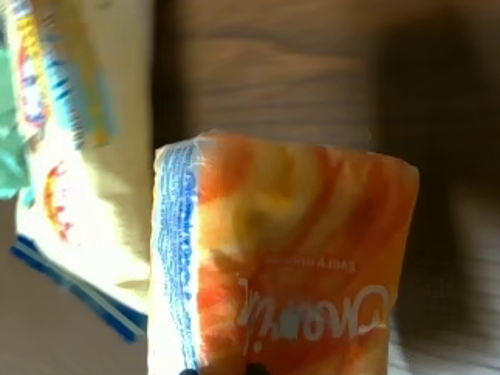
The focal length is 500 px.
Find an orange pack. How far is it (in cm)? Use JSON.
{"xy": [280, 217], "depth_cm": 9.2}
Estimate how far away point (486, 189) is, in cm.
11.9
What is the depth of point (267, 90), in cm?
16.0
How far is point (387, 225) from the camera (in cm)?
10.4
